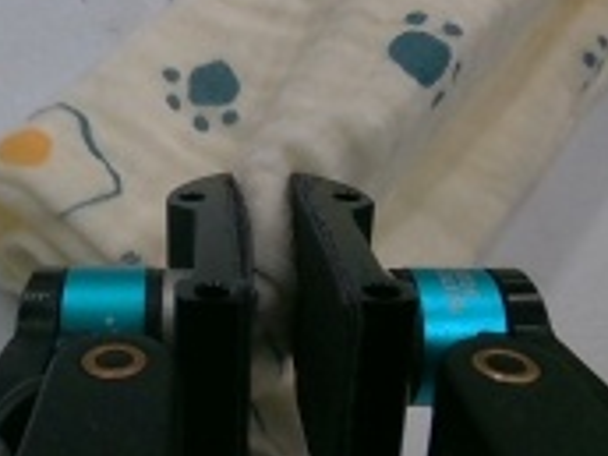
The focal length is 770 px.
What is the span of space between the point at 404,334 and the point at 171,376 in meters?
0.025

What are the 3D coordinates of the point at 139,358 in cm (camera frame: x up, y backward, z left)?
(-1.2, -6.9, 1.5)

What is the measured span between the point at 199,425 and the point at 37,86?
0.331 feet

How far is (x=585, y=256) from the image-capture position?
0.169m

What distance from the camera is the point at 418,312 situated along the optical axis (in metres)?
0.083

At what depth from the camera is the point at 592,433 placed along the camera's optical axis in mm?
65

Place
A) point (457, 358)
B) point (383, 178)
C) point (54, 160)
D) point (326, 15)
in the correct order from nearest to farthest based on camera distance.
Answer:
point (457, 358) < point (54, 160) < point (383, 178) < point (326, 15)

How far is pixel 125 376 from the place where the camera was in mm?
67

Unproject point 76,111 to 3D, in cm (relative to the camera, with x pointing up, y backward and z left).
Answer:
(2.1, -13.4, 4.1)

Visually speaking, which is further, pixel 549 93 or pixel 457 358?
pixel 549 93

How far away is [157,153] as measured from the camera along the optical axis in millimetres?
137

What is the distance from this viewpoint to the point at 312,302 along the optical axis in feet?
0.304

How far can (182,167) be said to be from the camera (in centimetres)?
13.7

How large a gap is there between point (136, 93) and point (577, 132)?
0.342ft

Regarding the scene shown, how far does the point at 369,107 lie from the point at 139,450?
0.295ft

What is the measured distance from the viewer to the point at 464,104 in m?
0.169

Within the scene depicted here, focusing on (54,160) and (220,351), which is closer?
(220,351)

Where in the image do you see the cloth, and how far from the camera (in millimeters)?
[358,47], 149 millimeters
